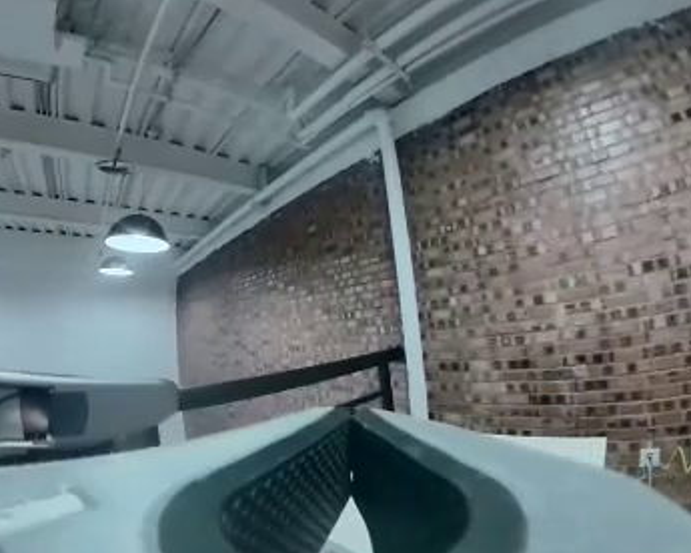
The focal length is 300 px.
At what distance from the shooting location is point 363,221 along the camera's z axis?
2188 mm

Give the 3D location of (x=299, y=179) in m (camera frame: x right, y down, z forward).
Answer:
(-0.444, -0.926, 2.796)

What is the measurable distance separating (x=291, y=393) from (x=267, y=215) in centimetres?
184.2

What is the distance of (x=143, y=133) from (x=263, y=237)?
5.246 ft

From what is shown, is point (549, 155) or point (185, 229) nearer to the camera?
point (549, 155)

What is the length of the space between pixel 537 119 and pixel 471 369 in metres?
1.41

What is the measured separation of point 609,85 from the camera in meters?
1.04

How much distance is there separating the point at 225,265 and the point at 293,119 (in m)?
2.49

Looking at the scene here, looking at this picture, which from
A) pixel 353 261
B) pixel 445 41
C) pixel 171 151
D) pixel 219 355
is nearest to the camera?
pixel 445 41

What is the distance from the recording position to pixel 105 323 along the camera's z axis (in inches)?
177.67

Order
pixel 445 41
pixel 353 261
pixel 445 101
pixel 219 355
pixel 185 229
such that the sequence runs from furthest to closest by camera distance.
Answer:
pixel 185 229, pixel 219 355, pixel 353 261, pixel 445 101, pixel 445 41

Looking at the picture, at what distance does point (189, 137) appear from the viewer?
2580 millimetres

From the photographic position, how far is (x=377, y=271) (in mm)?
2069

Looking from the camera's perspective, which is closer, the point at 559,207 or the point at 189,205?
the point at 559,207

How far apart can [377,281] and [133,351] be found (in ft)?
16.46

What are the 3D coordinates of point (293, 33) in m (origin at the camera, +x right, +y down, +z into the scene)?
(-0.302, -1.352, 1.393)

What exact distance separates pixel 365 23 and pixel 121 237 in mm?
2309

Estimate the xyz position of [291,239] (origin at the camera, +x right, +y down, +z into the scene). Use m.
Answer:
(-0.514, -0.348, 2.837)

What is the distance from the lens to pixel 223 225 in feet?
12.03

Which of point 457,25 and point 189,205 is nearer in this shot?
point 457,25

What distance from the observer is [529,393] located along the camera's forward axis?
1327 millimetres

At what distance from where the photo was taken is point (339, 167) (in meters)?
2.40

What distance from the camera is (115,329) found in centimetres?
462.4
